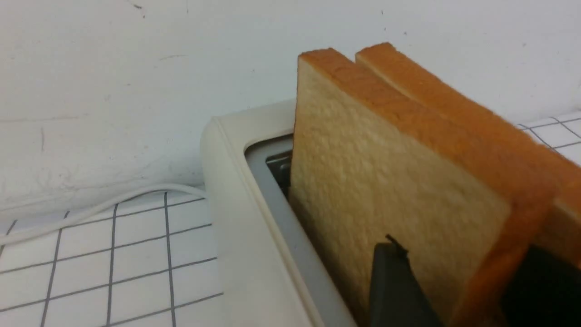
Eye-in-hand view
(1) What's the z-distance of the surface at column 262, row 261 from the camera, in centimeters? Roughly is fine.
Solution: 16 centimeters.
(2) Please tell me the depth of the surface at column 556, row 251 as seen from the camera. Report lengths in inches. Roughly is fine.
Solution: 4 inches.
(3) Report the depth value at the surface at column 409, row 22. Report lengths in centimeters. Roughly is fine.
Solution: 40 centimeters.
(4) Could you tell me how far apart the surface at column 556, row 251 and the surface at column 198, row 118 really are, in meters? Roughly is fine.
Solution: 0.35 meters.
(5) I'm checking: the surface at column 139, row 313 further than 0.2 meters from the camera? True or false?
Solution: True.
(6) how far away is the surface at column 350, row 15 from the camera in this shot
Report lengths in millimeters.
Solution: 378 millimeters.
